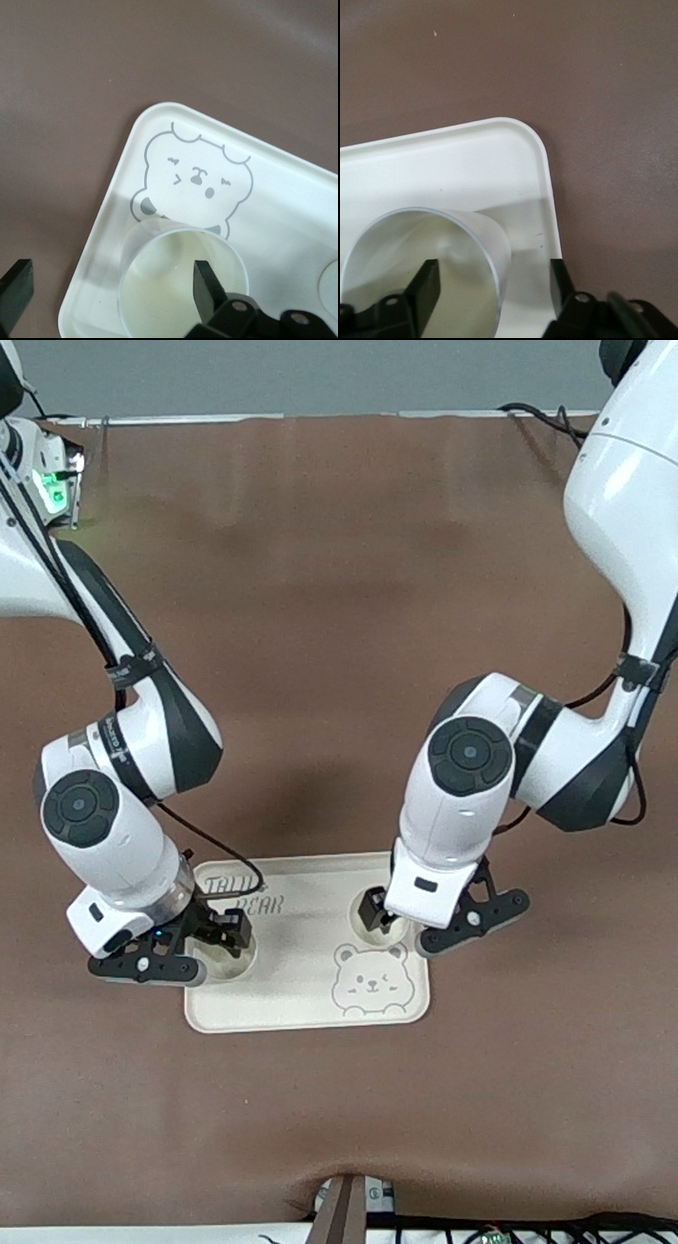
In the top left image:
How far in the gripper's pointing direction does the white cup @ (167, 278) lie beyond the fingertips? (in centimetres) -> 6.4
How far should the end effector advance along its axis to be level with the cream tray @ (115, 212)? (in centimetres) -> 6.6
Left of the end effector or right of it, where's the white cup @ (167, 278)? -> right
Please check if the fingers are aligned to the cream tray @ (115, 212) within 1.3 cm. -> No
